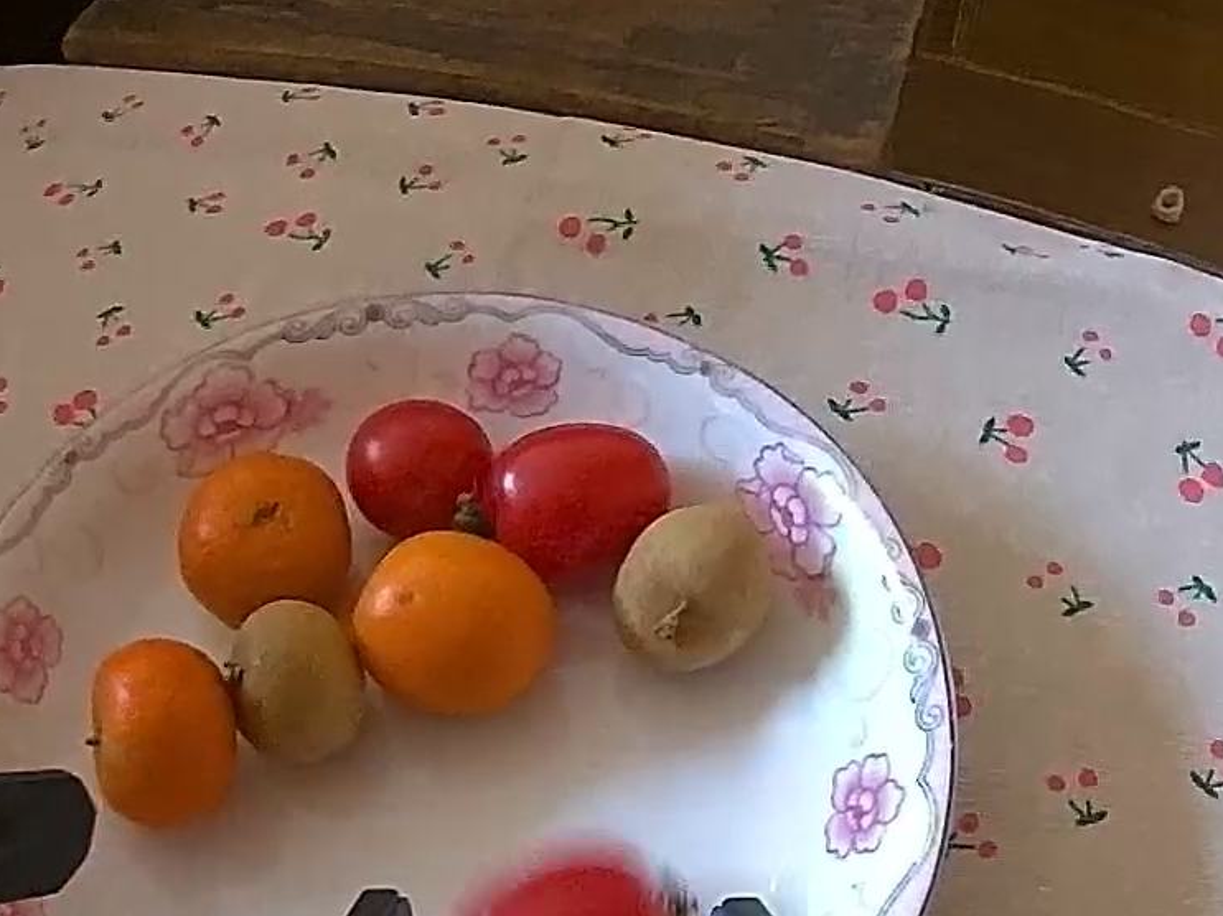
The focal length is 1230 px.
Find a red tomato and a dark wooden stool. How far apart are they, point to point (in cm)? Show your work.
Red tomato: at (411, 472), depth ≈ 23.3 cm
Dark wooden stool: at (712, 4), depth ≈ 34.1 cm
Gap across the image ≈ 18.1 cm
Depth gap = 34.1 − 23.3 = 10.8 cm
Total distance = √(gap across the image² + depth gap²) = √(18.1² + 10.8²) = 21.1 cm
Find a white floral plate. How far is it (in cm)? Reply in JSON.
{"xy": [787, 776], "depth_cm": 21.6}
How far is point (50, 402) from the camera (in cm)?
28.7
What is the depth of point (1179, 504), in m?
0.25
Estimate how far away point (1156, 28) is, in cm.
71.0
